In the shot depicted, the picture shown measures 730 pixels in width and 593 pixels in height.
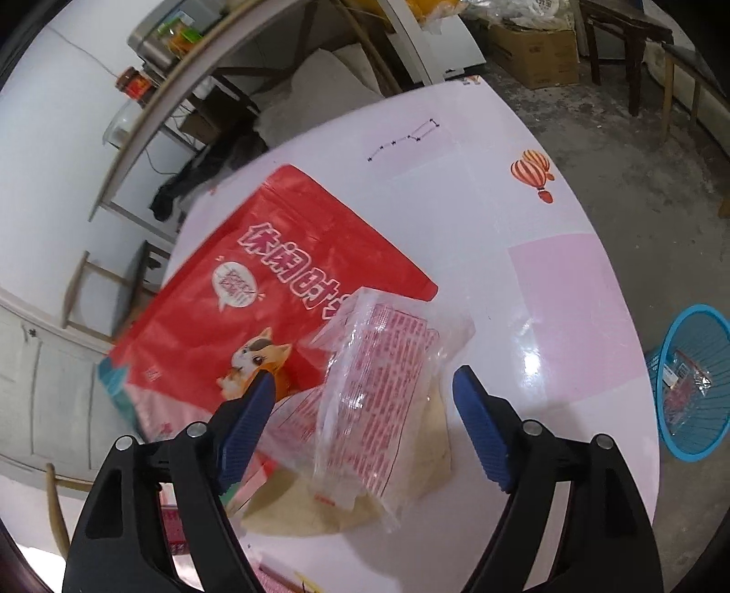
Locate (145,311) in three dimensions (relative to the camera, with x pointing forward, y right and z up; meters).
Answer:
(0.148, -0.148, -0.007)

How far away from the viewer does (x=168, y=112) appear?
44.7 centimetres

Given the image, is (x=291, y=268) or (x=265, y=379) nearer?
(x=265, y=379)

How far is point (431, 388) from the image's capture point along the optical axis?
0.483 ft

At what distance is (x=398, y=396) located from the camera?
0.126 meters

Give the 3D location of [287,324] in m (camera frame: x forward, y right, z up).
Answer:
(0.163, -0.045, -0.014)

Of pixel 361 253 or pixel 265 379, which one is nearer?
pixel 265 379

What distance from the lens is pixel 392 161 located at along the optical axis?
240 mm

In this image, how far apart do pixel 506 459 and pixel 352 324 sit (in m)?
0.092

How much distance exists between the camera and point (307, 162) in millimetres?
323

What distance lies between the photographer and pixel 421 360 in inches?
5.20

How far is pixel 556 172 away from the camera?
161 mm

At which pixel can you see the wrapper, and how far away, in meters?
(378, 392), 0.125 meters

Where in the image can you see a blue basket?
(699, 388)

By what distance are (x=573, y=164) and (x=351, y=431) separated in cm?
93.2

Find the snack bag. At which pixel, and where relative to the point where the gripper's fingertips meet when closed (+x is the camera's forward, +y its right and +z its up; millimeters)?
[274, 291], offset (37, -55, 42)

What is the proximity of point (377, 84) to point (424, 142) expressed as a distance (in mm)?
977

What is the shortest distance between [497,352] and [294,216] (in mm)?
149

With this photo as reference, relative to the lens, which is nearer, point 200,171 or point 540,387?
point 540,387

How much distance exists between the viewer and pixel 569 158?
23.81 inches
